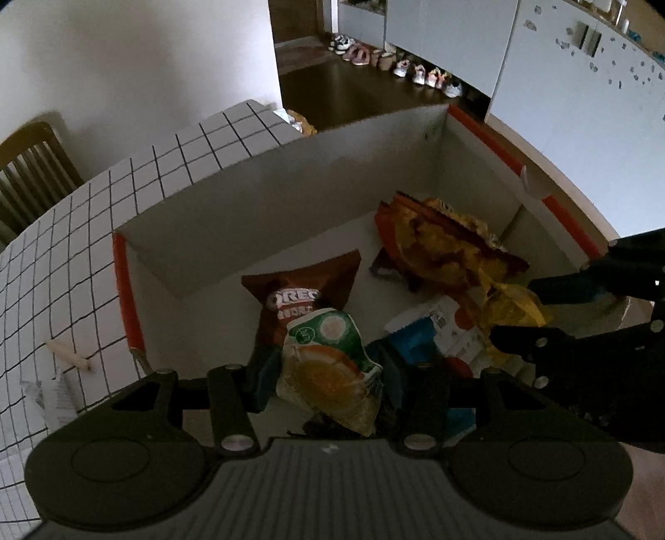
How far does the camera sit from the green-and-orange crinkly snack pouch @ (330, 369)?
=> 0.131 metres
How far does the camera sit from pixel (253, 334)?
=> 0.239 metres
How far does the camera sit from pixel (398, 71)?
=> 1.796 metres
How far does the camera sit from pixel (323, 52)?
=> 2.054 metres
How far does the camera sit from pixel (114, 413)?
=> 0.060 metres
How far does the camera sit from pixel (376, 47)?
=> 1.918 metres
